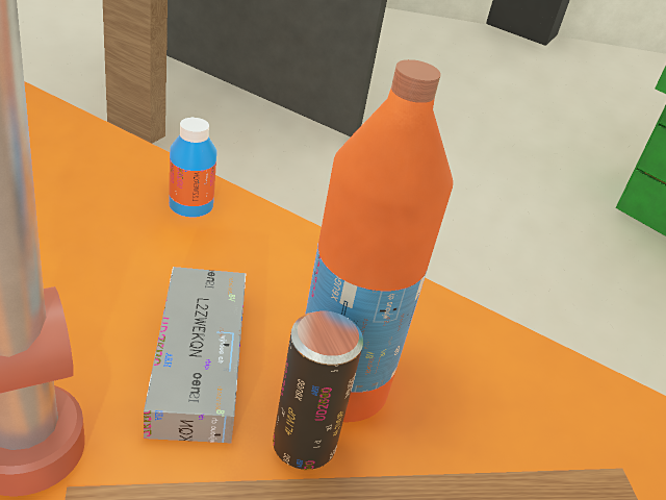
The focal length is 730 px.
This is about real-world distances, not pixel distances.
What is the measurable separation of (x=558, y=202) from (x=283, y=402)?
185.1cm

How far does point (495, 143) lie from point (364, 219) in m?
2.07

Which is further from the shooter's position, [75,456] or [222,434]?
[222,434]

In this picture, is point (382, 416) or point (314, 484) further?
point (382, 416)

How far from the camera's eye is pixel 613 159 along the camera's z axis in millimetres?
2514

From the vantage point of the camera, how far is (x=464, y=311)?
77.0cm

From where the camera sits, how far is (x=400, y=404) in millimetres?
657

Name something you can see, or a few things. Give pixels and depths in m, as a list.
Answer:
- can (315, 389): 0.523 m
- bottle (383, 228): 0.501 m
- box (197, 358): 0.616 m

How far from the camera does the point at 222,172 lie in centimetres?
207.0

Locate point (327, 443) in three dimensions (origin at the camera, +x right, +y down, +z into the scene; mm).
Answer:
(-4, 151, 569)

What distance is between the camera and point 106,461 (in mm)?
569

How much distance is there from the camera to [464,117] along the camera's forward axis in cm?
258.5

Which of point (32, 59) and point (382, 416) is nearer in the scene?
point (382, 416)

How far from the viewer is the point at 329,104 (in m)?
2.32

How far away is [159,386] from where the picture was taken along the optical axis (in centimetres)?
58.7

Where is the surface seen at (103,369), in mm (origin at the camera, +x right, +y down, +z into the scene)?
(-199, 103, 638)

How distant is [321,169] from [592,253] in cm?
82.3

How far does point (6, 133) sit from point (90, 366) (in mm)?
335
